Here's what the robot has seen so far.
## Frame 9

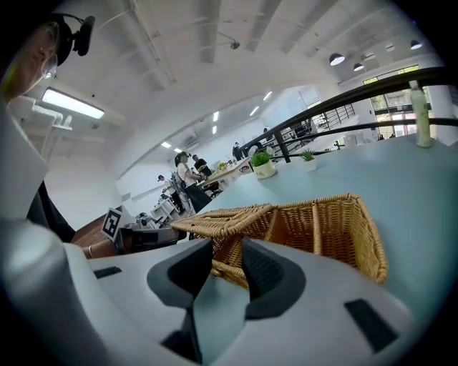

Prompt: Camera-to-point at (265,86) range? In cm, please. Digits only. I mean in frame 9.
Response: 238.7

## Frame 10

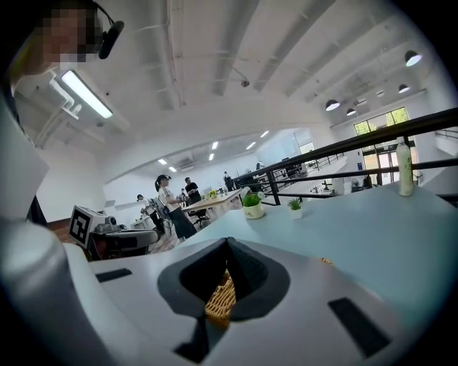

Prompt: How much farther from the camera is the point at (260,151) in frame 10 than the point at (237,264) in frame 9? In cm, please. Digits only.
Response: 533.5

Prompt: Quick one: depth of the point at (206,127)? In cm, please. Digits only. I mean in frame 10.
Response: 262.8

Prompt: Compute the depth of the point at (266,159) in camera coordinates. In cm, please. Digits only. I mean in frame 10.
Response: 544.3

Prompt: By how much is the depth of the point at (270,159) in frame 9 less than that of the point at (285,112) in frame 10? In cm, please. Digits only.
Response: 278.1

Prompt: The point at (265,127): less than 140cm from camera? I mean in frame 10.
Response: no

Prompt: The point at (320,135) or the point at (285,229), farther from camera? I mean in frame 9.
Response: point at (320,135)

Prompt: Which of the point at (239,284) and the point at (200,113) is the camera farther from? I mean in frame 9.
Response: point at (200,113)

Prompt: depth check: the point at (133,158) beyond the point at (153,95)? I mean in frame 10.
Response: yes

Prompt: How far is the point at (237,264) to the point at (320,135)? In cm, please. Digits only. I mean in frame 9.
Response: 109.1

